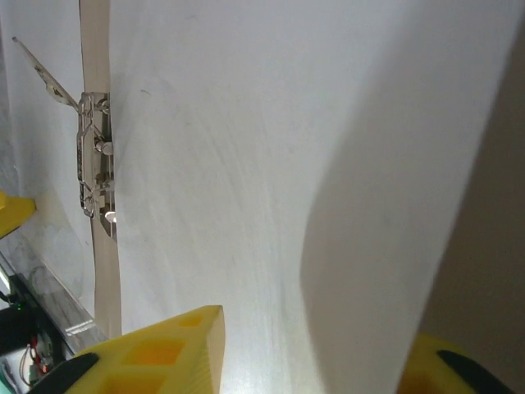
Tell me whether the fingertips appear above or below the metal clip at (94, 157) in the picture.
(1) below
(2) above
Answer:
(1)
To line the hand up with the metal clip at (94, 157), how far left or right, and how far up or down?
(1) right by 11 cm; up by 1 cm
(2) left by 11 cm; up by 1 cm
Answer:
(2)
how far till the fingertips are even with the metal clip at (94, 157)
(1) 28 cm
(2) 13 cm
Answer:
(2)
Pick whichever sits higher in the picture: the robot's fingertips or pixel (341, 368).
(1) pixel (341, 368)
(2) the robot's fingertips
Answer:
(2)
